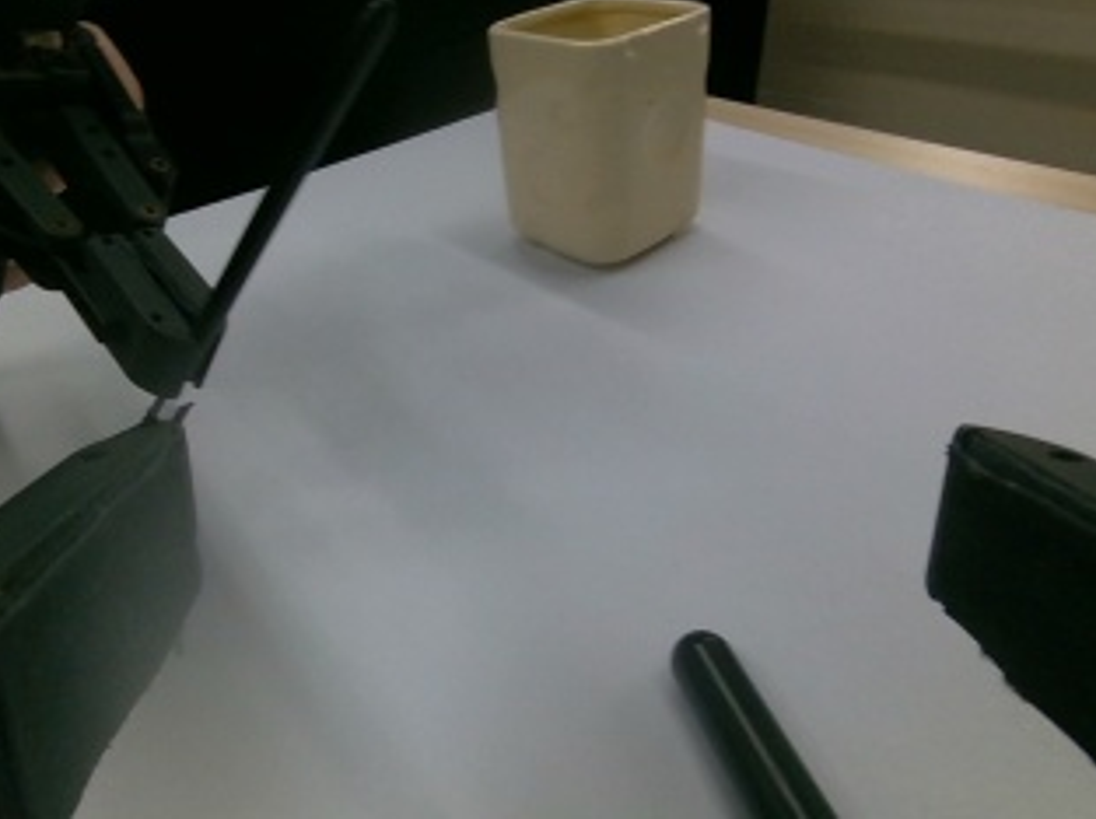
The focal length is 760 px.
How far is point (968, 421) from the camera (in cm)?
26.3
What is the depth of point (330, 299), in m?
0.39
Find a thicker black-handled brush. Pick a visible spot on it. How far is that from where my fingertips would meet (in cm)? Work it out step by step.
Where the fingertips would meet: at (552, 441), depth ≈ 11.2 cm
Thicker black-handled brush: at (751, 722), depth ≈ 17.3 cm
Forward = object depth − fingertip depth = 17.3 − 11.2 = 6.1 cm
Right of the fingertips ≈ 5.0 cm
Down from the fingertips ≈ 6.8 cm
Distance = √(forward² + right² + down²) = √(6.1² + 5.0² + 6.8²) = 10.4 cm
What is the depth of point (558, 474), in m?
0.27
